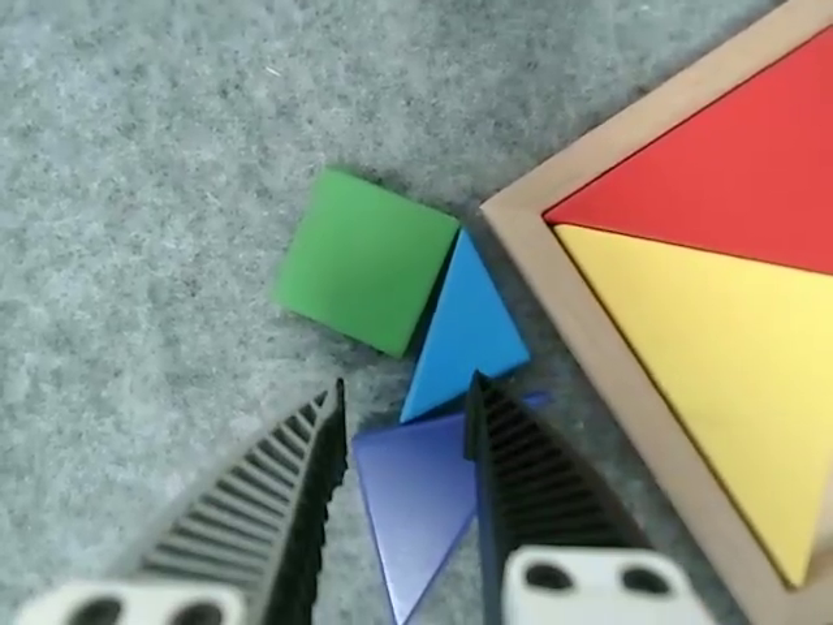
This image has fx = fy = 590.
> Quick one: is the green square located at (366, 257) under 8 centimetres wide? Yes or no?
yes
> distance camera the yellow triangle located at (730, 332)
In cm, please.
13.3 centimetres
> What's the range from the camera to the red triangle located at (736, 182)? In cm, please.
13.3 centimetres
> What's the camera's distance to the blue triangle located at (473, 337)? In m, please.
0.138 metres
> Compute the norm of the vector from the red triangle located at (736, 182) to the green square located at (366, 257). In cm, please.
8.6 centimetres
